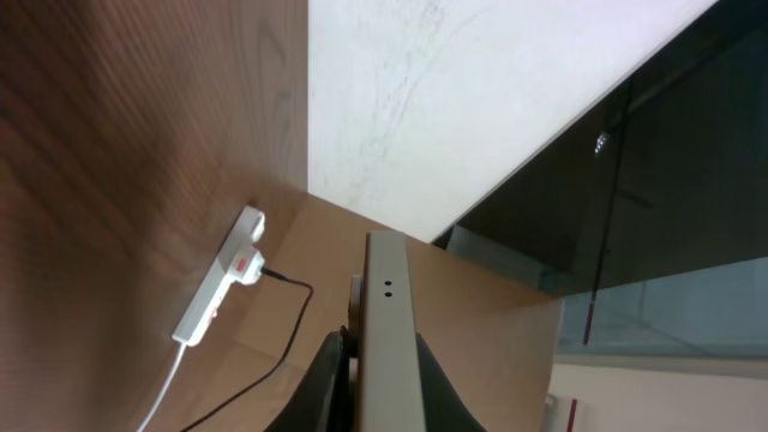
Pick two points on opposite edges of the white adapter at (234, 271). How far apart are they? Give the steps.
Physical size ≈ 20.6 cm
Edges: (193, 345), (265, 217)
Size in the image = √((265 - 193)² + (345 - 217)²) = 147 px
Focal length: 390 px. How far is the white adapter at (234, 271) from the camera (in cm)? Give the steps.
Distance = focal length × physical size / size in the image = 390 × 20.6 / 147 = 54.7 cm
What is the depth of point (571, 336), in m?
2.770
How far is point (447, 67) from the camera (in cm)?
48.7
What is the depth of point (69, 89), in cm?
20.5
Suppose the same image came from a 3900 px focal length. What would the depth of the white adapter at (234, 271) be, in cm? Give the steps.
Distance = focal length × physical size / size in the image = 3900 × 20.6 / 147 = 546.5 cm
